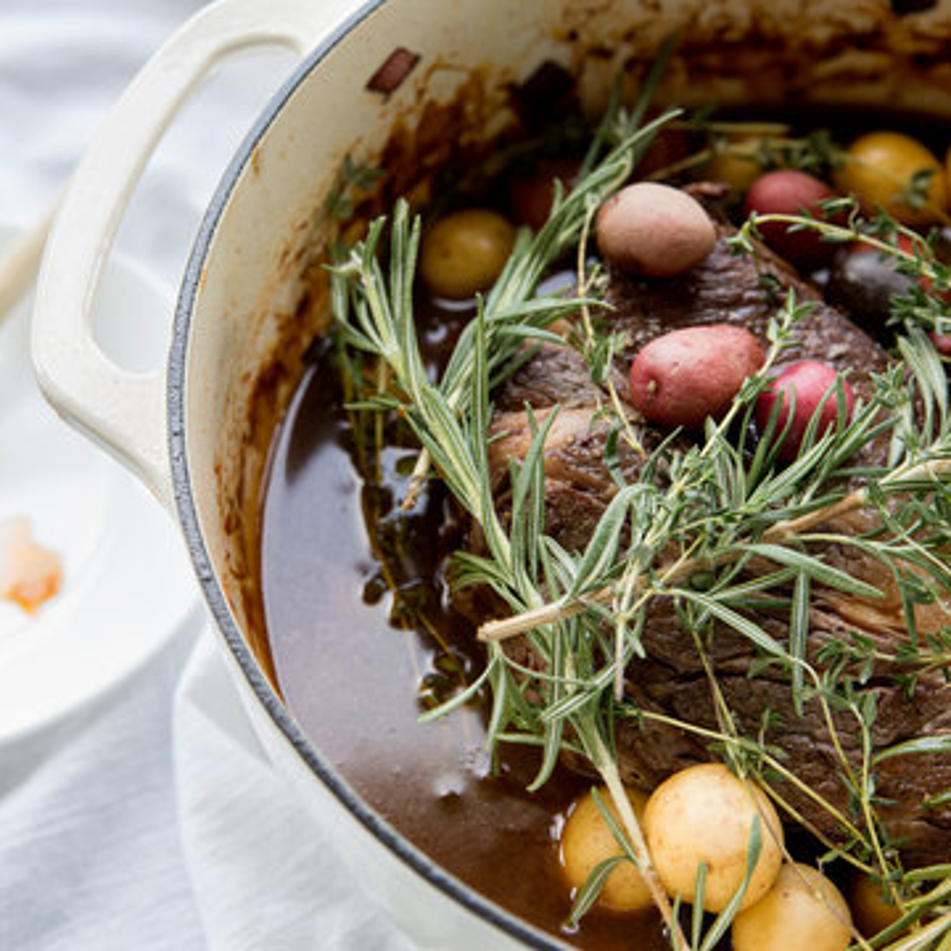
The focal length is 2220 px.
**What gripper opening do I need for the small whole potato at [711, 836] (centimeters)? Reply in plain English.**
That'd be about 3.6 centimeters.

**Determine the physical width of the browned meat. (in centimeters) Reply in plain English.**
Just about 16.1 centimeters.

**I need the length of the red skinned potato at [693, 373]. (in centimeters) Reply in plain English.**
Maybe 3.6 centimeters.

